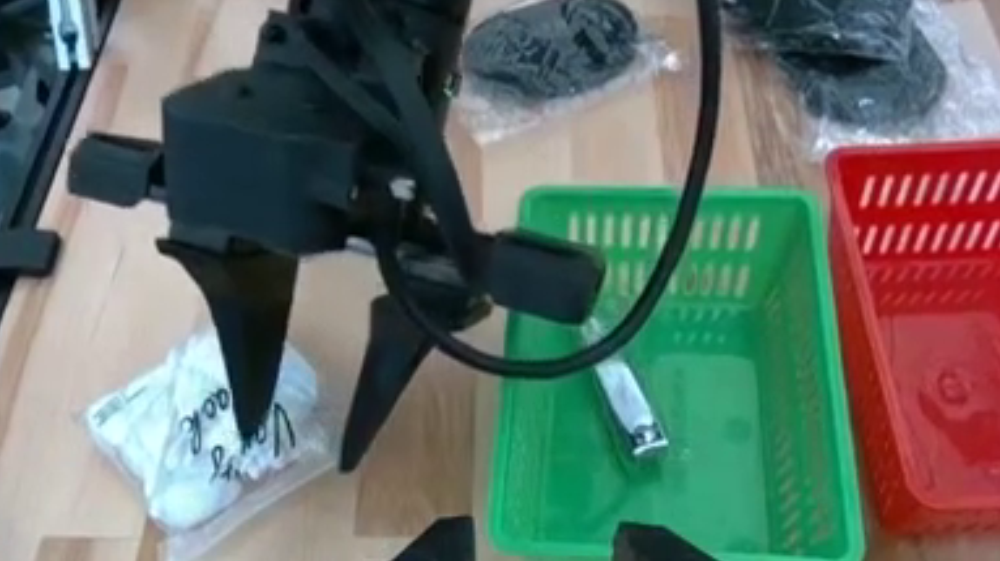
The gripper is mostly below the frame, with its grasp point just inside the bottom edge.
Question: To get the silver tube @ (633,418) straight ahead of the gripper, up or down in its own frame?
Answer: down

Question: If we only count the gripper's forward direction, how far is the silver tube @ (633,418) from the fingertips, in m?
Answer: around 0.211 m

